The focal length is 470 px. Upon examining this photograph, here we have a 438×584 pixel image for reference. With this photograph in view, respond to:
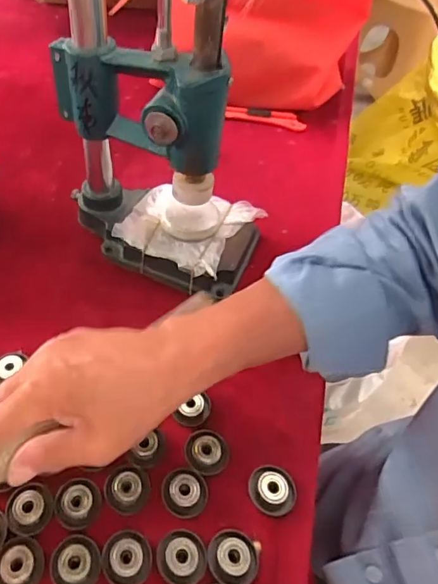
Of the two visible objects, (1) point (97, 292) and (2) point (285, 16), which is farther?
(2) point (285, 16)

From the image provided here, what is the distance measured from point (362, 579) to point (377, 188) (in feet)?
3.41

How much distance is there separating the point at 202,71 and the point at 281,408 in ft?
0.91

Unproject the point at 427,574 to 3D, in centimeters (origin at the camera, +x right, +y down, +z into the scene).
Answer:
(12.9, 17.7, 34.3)

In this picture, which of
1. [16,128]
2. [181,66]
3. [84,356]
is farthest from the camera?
[16,128]

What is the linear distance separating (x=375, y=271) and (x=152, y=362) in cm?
16.7

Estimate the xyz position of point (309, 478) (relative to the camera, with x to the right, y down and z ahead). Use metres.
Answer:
(0.064, 0.137, 0.383)

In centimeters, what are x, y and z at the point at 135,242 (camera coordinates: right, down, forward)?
(-8.5, -5.2, 45.9)

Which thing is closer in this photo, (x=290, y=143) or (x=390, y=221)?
(x=390, y=221)

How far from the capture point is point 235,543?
342 millimetres

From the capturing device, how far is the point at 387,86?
2.16m

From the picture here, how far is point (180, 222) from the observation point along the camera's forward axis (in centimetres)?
46.6

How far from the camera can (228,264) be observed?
18.52 inches

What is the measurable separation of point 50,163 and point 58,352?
1.230 feet

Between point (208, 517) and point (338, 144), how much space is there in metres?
0.52

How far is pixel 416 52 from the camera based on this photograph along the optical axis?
2165mm

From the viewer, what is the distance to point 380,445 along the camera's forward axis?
524 millimetres

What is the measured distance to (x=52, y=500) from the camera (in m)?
0.34

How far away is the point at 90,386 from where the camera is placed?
270 mm

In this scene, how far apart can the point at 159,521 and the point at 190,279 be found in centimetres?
21.0

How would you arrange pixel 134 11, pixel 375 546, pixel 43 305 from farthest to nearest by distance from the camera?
1. pixel 134 11
2. pixel 43 305
3. pixel 375 546

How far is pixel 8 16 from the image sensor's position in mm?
886

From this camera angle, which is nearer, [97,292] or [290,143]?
[97,292]
